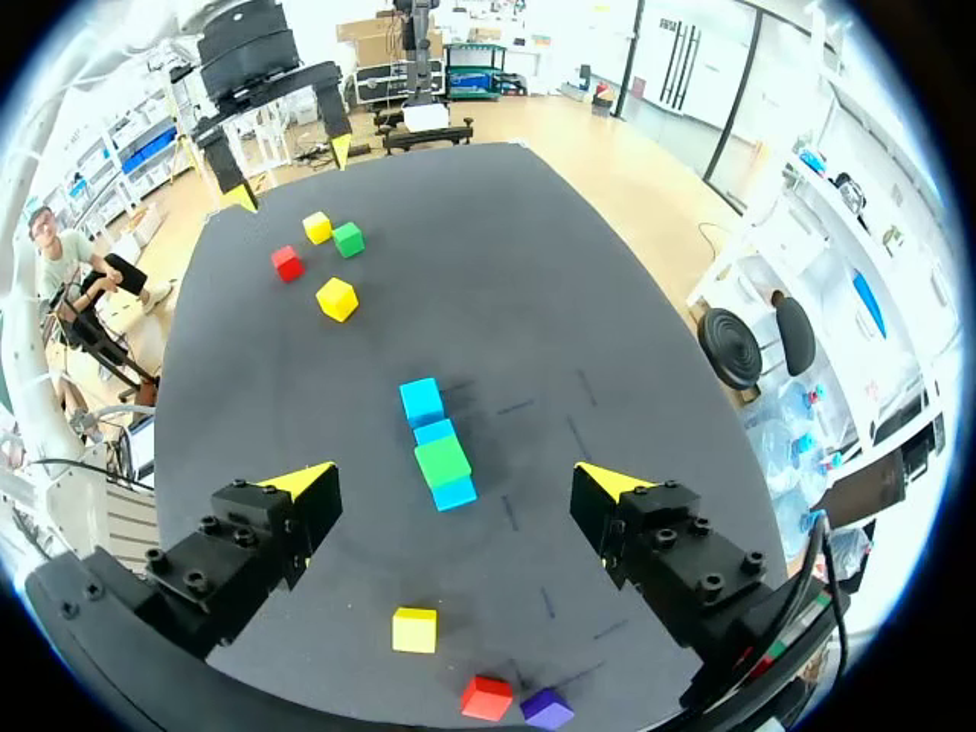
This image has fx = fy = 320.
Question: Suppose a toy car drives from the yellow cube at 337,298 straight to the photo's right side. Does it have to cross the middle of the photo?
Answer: Yes

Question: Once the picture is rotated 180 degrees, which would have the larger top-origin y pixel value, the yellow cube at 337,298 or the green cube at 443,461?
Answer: The yellow cube

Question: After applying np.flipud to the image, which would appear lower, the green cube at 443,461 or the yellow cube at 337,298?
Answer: The yellow cube

